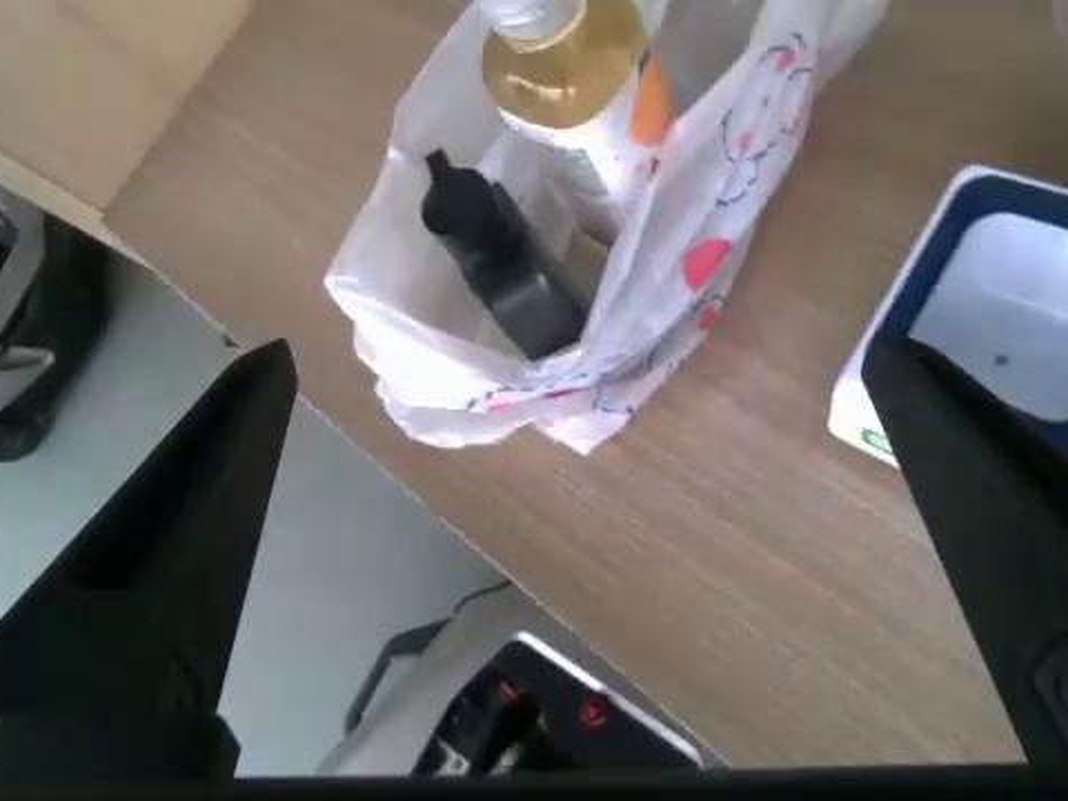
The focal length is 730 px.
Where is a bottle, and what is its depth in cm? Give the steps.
Location: (579, 87)
Edge pixels: (518, 132), (661, 70)
Apparent span = √((661 - 518)² + (132 - 70)²) = 156 px
Actual span ≈ 6.7 cm
Depth = focal length · actual span / apparent span = 730 · 6.7 / 156 = 31.4 cm
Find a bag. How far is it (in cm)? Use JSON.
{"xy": [461, 390], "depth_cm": 36.3}
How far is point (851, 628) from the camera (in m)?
0.32
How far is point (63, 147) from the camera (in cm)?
58.3
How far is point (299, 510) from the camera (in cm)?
138.8
